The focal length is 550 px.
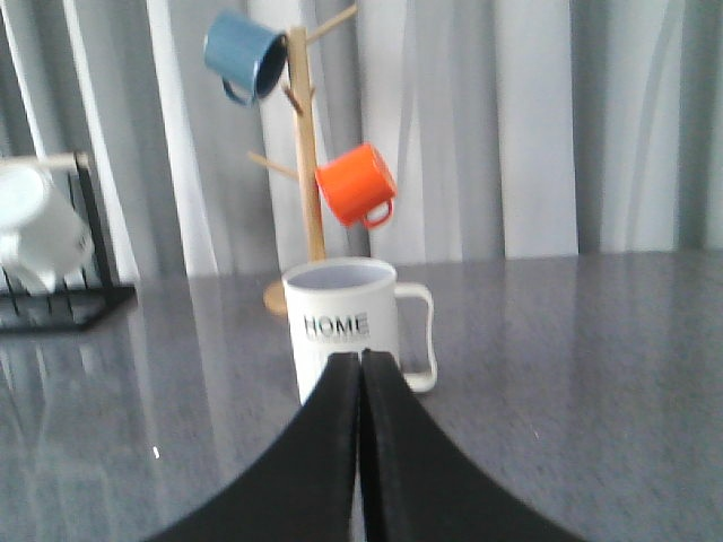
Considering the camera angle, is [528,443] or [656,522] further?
[528,443]

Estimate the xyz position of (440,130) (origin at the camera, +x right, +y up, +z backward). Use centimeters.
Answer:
(10.7, 16.6, -72.4)

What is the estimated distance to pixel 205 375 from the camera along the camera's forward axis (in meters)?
0.486

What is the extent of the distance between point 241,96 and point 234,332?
305mm

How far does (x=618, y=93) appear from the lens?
27.14 inches

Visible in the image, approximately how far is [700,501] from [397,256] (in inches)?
20.26

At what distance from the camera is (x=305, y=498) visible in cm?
6.4

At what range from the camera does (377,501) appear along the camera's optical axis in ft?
0.240

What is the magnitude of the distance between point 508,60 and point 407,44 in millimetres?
126

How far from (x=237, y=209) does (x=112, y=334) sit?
0.898ft

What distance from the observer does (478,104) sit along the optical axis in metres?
0.726

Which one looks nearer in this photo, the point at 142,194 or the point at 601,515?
the point at 601,515

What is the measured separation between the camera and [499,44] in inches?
27.19

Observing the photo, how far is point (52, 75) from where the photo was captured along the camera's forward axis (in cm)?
78.2

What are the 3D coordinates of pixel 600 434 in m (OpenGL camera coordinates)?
(0.157, -0.114, -0.362)

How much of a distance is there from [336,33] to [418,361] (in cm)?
45.6

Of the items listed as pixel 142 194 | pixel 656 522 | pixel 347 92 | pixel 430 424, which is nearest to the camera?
pixel 430 424

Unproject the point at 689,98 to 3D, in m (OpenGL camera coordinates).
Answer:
(0.410, 0.197, -0.693)

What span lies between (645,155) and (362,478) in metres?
0.721

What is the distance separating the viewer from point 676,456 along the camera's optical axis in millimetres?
335

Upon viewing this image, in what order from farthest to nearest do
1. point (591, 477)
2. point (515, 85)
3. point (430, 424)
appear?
1. point (515, 85)
2. point (591, 477)
3. point (430, 424)

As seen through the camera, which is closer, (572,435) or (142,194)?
(572,435)

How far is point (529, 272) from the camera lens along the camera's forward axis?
0.690m
